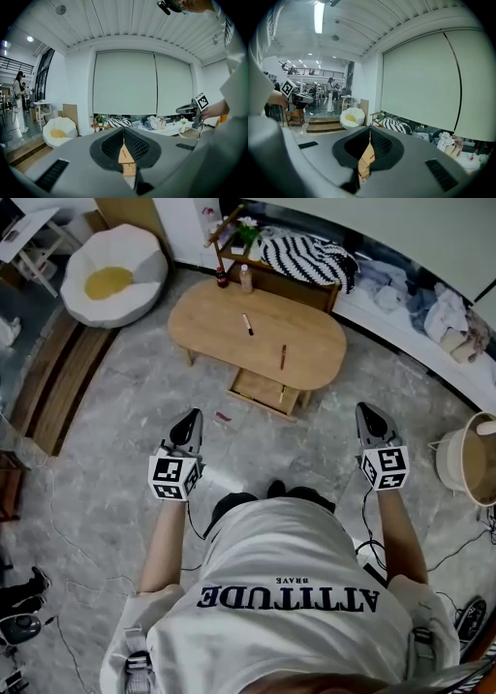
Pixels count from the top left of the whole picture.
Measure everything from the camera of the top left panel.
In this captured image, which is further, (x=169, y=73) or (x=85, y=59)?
(x=169, y=73)

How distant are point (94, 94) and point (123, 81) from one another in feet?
2.903

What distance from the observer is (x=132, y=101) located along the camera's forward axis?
1.499 metres

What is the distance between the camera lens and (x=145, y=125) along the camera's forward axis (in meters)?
1.527

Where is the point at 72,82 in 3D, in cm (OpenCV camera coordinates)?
(-148.4, -48.7, 129.7)

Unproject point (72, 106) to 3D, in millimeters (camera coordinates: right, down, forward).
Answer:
(-1449, 214, 1310)

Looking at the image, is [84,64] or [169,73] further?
[169,73]

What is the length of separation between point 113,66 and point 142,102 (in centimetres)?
124.7

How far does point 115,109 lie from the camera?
1.506 m

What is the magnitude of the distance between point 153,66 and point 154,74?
0.271 m

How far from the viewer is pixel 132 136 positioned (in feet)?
0.279

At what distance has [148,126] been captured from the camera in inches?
55.11

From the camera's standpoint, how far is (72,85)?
1.299 metres

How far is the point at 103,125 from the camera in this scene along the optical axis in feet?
3.423

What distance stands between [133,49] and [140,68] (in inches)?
26.38

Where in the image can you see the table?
(123,154)

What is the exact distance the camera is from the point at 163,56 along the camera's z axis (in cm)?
145.6
